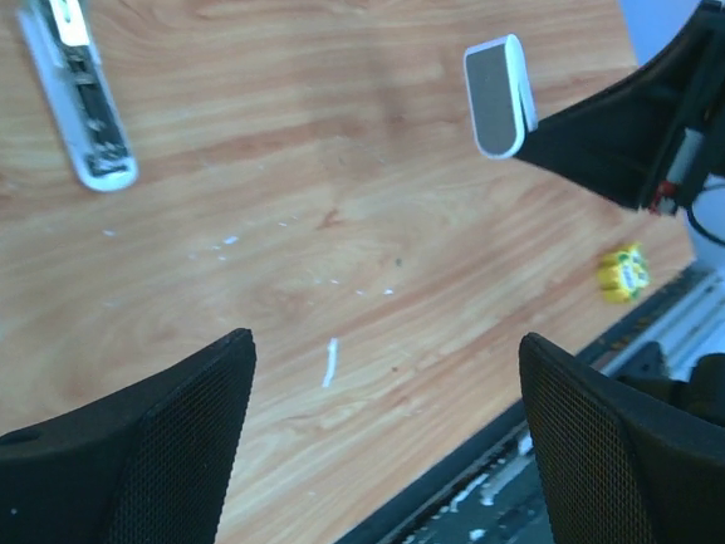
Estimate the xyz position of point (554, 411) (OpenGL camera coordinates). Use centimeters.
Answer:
(4.1, -3.0, -11.4)

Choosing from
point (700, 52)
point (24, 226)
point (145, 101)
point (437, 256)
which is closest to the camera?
point (700, 52)

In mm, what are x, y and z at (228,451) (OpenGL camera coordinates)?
(-31, -42, -128)

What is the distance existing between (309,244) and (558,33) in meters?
0.396

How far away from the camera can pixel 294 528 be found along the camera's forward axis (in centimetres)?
34.9

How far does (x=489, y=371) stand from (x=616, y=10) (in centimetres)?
49.2

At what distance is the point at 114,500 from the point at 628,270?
58.0 cm

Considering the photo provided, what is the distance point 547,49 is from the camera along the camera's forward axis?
559mm

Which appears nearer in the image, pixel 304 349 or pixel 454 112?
pixel 304 349

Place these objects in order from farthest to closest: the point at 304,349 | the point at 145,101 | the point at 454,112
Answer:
the point at 454,112, the point at 304,349, the point at 145,101

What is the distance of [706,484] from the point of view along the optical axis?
0.059 m

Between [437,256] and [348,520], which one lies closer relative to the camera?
[348,520]

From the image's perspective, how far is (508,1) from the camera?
1.745ft

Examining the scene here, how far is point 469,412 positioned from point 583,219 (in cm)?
25.2

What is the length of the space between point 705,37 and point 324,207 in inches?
9.64

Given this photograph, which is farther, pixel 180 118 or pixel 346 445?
pixel 346 445

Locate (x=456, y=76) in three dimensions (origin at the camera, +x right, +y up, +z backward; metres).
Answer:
(0.084, 0.174, -0.478)

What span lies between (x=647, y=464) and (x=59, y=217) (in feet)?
1.005

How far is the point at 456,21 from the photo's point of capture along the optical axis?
1.596 feet

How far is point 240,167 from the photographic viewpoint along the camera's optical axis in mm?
357

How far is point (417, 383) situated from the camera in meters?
0.415

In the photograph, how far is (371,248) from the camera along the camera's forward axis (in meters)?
0.407

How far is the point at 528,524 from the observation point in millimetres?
460
